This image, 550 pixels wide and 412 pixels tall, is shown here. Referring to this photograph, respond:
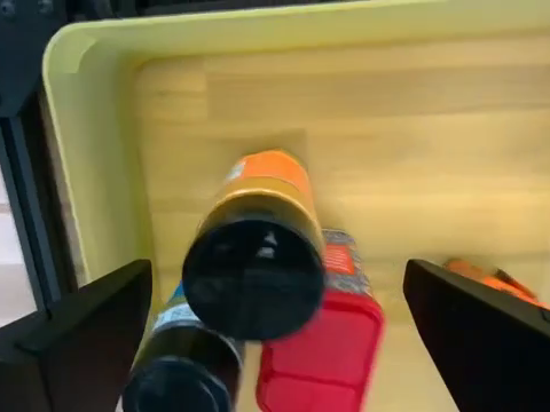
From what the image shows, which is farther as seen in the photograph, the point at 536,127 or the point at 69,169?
the point at 536,127

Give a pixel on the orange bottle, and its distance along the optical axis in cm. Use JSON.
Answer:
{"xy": [256, 245], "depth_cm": 10.7}

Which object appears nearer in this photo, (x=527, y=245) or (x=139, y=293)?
(x=139, y=293)

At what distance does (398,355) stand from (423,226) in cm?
9.0

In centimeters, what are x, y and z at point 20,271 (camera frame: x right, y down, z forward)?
(-17.4, 4.5, 23.8)

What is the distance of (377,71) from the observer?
195 millimetres

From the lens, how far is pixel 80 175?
15.7cm

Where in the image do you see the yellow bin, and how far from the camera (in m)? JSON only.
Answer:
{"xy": [96, 150], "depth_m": 0.172}

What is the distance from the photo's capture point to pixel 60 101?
143mm

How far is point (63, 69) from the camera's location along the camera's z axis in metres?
0.143

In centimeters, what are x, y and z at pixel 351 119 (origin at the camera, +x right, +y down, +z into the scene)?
(4.0, -4.6, 20.3)

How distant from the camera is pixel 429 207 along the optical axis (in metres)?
0.215

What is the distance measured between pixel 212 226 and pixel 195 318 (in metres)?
0.059

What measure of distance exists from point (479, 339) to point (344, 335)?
71 millimetres

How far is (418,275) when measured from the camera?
10.3 cm

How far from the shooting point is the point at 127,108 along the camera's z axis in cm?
19.9

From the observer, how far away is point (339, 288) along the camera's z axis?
148 millimetres

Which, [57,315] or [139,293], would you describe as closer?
[57,315]

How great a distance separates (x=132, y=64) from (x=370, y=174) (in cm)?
14.2
